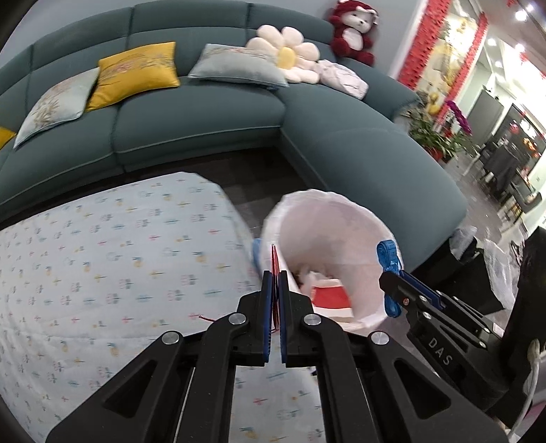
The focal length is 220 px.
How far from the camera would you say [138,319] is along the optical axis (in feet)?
0.720

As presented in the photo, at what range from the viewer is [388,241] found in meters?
0.176

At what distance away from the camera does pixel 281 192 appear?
104.0 cm

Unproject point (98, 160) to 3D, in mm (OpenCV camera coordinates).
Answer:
(-612, -212, 554)

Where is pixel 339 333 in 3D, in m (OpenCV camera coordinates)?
(0.022, 0.038, 0.064)

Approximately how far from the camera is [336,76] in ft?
3.573

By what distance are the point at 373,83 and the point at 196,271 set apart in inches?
59.23

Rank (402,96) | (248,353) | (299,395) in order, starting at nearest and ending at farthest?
(248,353) → (299,395) → (402,96)

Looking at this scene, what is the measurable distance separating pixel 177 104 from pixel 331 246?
704mm

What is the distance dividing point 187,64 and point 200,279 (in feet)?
3.691

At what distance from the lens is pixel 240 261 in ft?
1.002

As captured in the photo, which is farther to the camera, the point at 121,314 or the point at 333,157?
the point at 333,157

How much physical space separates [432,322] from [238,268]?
0.251 metres

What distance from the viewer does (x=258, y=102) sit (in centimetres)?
77.8

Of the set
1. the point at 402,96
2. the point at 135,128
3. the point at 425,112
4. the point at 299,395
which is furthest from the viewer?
the point at 425,112

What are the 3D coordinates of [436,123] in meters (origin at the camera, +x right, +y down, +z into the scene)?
(1.898, -1.133, 1.793)

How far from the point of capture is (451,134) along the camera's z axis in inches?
62.16

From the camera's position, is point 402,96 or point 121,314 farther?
point 402,96

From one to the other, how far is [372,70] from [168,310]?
1.721 m

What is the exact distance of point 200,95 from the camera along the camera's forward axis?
700mm

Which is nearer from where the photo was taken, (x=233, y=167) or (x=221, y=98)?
(x=221, y=98)

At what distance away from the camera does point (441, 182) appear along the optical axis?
704 millimetres

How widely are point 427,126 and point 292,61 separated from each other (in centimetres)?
121.2
